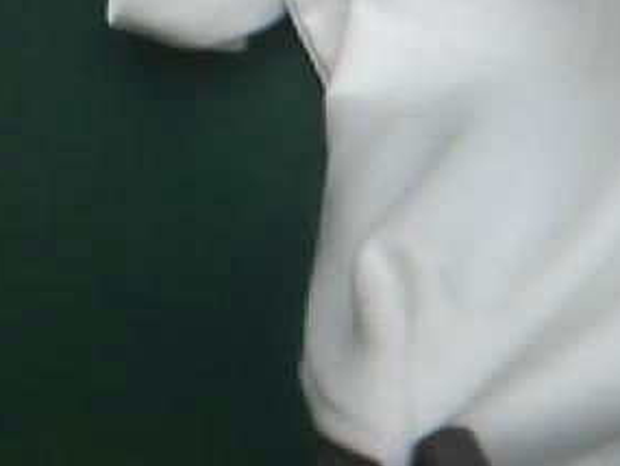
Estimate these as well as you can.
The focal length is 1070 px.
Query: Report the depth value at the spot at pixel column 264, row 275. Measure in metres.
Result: 0.293 m
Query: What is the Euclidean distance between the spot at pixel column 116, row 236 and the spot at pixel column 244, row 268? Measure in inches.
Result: 1.5 in
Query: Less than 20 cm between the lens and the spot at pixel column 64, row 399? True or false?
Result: false
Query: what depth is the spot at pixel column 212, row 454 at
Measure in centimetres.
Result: 29.1 cm
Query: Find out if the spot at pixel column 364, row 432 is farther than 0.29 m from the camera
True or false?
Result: false
